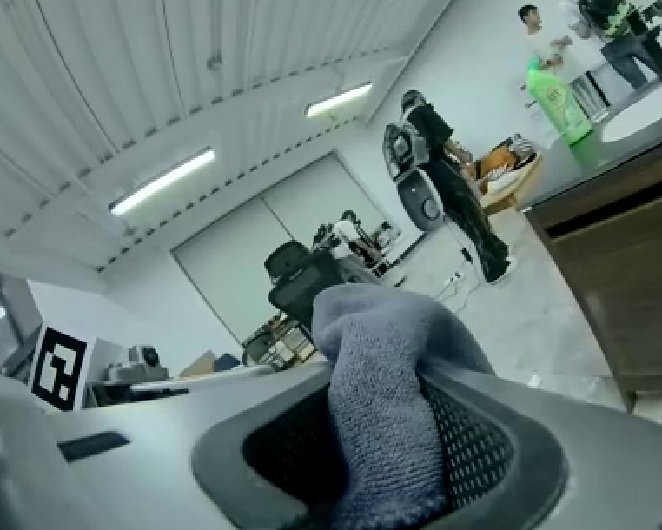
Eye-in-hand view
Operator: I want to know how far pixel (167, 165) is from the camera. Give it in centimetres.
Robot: about 263 centimetres
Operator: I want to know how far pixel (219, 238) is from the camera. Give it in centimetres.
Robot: about 420 centimetres
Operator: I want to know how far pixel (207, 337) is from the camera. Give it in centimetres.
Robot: about 393 centimetres
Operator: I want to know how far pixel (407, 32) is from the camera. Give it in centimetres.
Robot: about 288 centimetres
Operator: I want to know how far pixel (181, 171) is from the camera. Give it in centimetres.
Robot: about 249 centimetres
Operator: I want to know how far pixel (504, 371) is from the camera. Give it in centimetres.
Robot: about 101 centimetres
